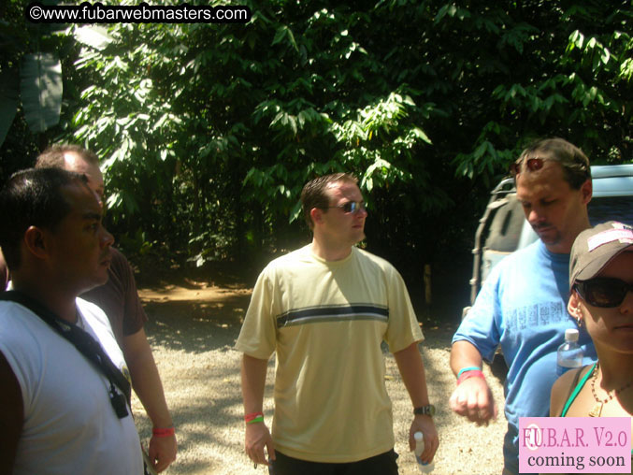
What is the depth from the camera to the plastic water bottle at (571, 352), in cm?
184.8
